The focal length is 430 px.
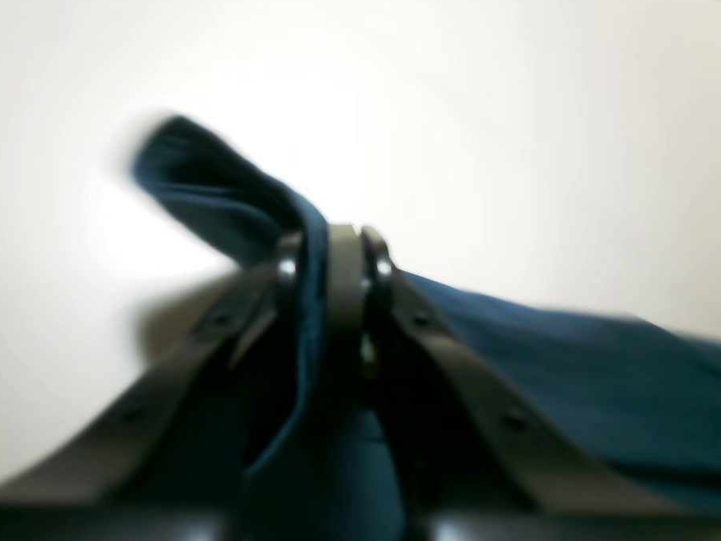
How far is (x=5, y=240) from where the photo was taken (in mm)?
194

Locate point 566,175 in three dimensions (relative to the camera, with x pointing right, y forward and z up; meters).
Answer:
(0.147, 0.329, 0.068)

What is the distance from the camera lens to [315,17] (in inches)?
12.35

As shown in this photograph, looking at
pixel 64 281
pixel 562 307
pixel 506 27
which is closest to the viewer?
pixel 64 281

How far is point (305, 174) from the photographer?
0.262 metres

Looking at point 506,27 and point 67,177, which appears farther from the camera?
point 506,27

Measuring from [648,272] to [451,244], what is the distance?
14.9 cm

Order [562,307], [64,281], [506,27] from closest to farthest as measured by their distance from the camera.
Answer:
[64,281] < [562,307] < [506,27]

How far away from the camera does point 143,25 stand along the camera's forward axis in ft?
0.873

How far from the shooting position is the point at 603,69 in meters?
0.389

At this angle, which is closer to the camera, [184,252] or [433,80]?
[184,252]

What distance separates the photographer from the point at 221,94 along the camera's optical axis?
264 mm

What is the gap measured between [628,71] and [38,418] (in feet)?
1.619

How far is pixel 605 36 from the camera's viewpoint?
0.408 metres

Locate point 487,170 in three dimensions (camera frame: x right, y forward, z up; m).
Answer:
(0.086, 0.308, 0.068)

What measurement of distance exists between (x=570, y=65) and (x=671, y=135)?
10.1 cm

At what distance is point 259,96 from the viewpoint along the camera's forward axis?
0.894ft

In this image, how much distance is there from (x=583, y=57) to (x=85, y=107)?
1.269 feet

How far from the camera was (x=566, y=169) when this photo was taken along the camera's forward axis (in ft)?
1.086

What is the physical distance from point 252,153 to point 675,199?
0.320 m

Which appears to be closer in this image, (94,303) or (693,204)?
(94,303)

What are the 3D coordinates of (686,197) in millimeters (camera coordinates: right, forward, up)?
(251, 358, 57)

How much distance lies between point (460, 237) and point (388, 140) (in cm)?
7.9
